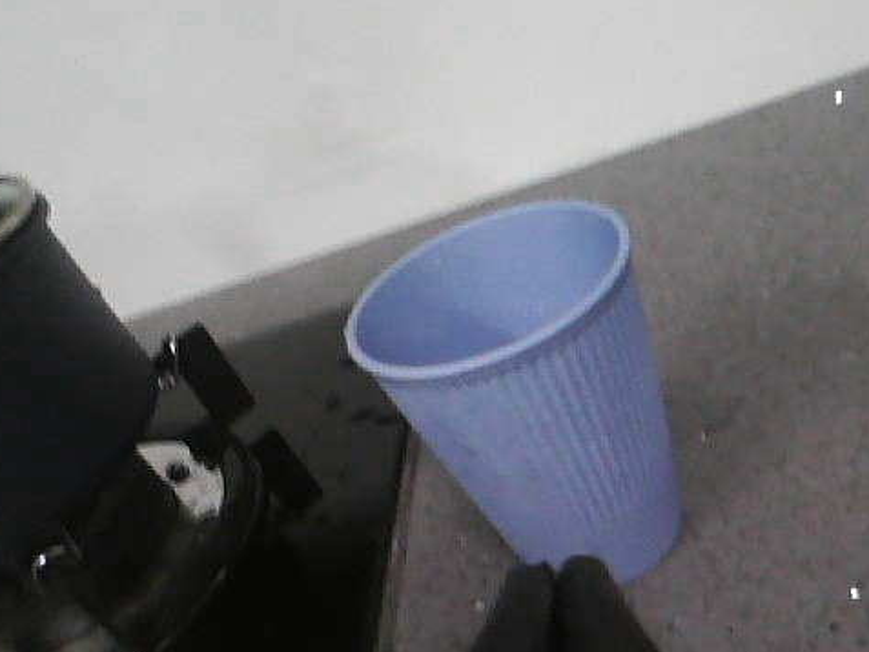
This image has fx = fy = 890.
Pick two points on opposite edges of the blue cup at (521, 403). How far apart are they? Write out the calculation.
Physical span ≈ 7.1 cm
Endpoints: (412, 427), (658, 375)
Span in the image = √((658 - 412)² + (427 - 375)²) = 251 px
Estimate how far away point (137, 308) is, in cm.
62.1
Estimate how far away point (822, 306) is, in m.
0.363
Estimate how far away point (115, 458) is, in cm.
31.1
